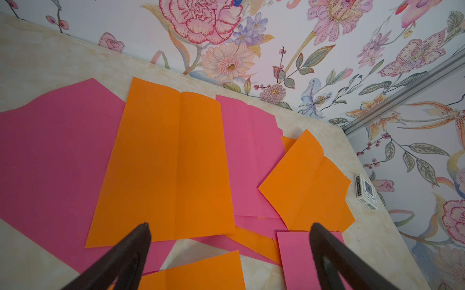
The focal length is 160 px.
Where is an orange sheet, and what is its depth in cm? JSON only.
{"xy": [165, 186], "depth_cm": 27.4}
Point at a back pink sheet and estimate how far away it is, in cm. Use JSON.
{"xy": [58, 133], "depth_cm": 24.4}
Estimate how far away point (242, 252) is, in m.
0.277
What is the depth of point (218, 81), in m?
0.477
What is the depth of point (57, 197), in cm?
20.9
